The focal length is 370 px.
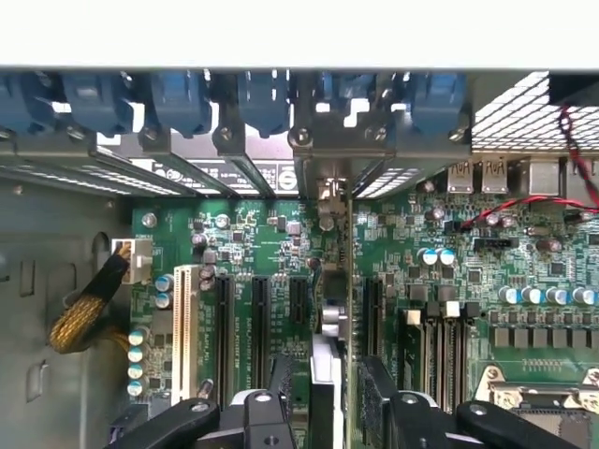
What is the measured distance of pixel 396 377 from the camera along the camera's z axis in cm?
20.4

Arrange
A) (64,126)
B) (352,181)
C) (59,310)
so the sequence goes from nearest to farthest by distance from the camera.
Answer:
(64,126)
(352,181)
(59,310)

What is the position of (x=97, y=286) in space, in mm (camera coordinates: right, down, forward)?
(-81, 23, 147)

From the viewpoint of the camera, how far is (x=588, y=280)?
0.203 meters

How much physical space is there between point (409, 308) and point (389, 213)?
0.054 m

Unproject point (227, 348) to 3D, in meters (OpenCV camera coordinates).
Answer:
(-0.039, 0.067, 0.205)

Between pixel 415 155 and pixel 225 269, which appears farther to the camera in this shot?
pixel 225 269

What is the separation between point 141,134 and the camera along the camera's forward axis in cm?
9.9

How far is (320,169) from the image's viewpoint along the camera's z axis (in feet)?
0.388

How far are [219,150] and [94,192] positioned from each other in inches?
4.08

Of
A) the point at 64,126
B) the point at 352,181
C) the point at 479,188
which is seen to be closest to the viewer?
the point at 64,126

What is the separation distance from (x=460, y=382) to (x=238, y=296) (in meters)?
0.131

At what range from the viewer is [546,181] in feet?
0.582

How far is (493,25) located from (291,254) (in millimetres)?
162

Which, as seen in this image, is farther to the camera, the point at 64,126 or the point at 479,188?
the point at 479,188

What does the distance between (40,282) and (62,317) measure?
0.068 feet

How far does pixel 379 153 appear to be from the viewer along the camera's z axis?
98 mm

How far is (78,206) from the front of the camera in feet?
0.564

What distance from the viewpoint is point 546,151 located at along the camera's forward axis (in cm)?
17.0

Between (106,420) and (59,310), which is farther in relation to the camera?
(106,420)

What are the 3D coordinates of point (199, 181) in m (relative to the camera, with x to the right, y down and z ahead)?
(-0.041, -0.020, 0.152)

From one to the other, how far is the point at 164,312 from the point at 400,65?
186 mm

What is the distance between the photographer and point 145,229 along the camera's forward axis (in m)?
0.209
